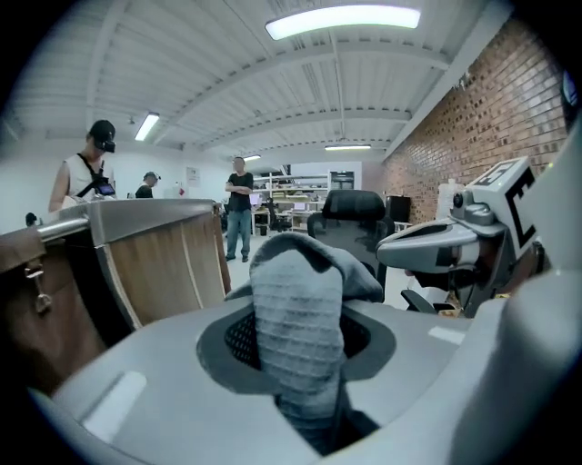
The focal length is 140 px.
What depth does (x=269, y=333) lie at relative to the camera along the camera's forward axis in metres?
0.076

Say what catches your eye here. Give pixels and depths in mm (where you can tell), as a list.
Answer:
- cart (154, 264)
- ribbed grey cloth (296, 318): 77 mm

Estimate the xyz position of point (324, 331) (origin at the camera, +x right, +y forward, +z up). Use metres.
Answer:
(0.019, 0.075, -0.066)

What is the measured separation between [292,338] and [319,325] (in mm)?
19

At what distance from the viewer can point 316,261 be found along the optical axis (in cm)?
9.4

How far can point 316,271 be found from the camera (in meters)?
0.090

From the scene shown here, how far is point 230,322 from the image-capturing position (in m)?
0.066

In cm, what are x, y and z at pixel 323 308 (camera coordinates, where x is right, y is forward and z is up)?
(1.8, 7.8, -5.0)

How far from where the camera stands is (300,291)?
82 millimetres

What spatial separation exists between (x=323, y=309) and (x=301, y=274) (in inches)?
1.03

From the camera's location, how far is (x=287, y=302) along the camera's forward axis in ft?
0.264

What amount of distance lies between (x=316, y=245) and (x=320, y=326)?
5.4 cm

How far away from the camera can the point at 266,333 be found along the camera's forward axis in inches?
3.01

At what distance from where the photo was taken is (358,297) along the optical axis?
9.2 cm

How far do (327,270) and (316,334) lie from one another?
0.043 m
